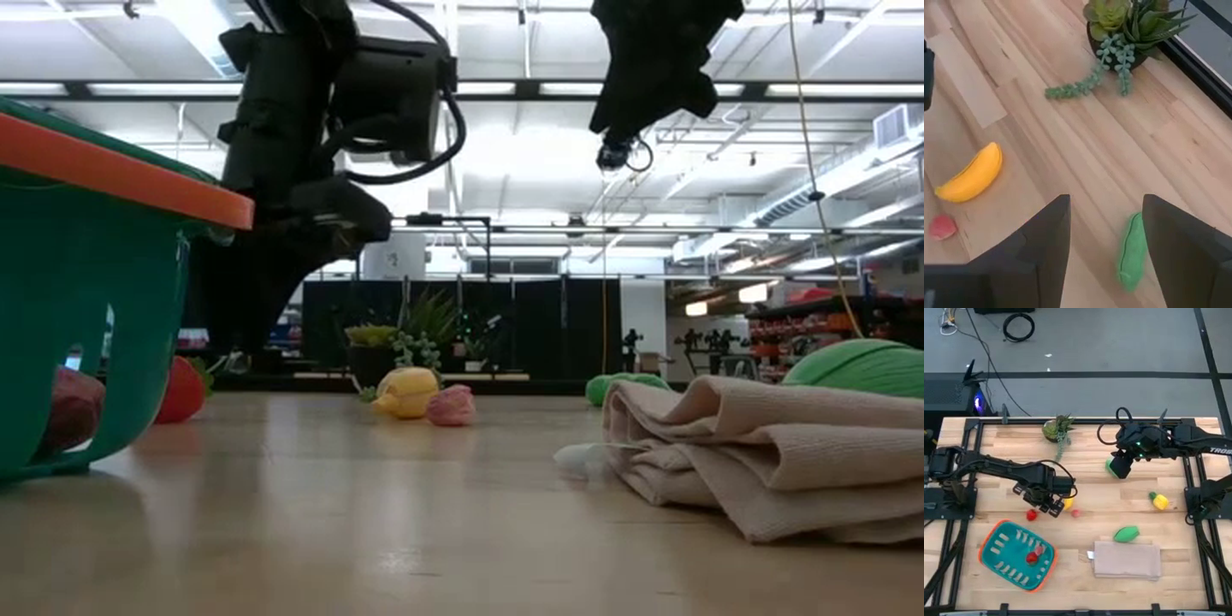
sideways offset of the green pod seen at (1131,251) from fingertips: 4.1 centimeters right
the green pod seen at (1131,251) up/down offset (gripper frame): 15.0 centimeters down
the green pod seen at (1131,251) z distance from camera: 30.4 centimeters
